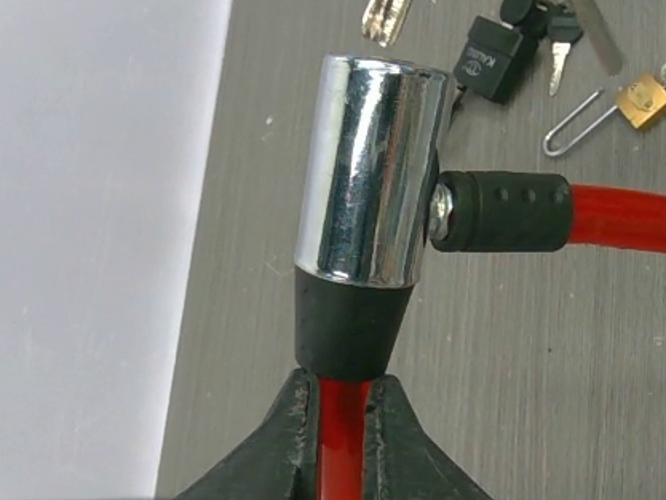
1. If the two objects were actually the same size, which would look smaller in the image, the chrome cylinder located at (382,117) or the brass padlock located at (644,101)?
the brass padlock
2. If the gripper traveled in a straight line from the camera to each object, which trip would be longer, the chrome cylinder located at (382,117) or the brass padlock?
the brass padlock
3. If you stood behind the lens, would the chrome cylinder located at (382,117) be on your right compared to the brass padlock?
no
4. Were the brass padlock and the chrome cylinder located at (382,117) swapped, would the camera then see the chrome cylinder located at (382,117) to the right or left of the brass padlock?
right
